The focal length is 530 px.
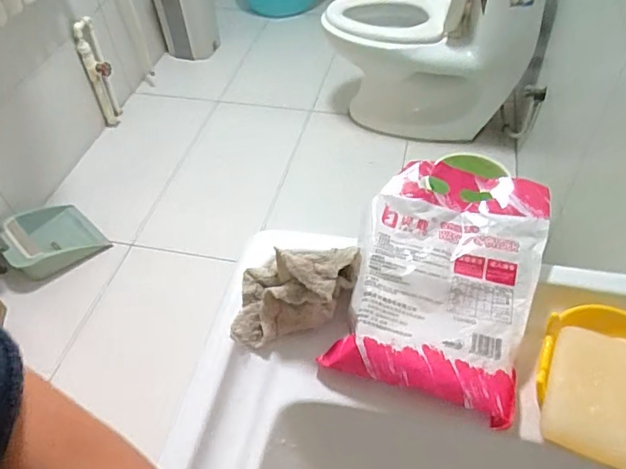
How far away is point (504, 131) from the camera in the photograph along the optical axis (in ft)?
6.489

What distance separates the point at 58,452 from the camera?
0.849ft

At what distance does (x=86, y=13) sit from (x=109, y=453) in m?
2.052

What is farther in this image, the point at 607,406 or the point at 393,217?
the point at 393,217

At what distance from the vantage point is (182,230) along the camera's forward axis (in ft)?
7.731

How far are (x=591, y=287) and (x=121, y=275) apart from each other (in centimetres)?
160.0

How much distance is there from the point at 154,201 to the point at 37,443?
83.96 inches

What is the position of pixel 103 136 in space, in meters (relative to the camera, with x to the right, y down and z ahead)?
(-0.880, -0.411, 2.205)

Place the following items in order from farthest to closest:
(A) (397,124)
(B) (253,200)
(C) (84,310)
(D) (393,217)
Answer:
(B) (253,200), (A) (397,124), (C) (84,310), (D) (393,217)

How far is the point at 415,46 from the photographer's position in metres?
1.756

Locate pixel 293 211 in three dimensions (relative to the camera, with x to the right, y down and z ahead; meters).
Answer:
(-0.088, -0.102, 2.351)

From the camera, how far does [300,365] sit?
0.483 m

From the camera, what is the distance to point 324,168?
2247 millimetres

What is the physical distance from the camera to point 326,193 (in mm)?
2270

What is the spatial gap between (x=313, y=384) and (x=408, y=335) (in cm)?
9.6

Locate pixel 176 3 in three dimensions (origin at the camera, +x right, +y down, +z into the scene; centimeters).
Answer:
(-62.9, -106.4, 241.6)

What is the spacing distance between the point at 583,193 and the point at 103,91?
5.811 feet

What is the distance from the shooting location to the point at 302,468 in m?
0.472

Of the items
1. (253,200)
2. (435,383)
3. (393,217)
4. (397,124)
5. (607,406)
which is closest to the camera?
(607,406)

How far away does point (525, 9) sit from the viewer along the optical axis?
62.39 inches

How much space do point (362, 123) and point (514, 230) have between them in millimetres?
1739

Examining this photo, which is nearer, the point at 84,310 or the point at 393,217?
the point at 393,217

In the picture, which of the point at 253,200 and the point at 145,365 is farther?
the point at 253,200
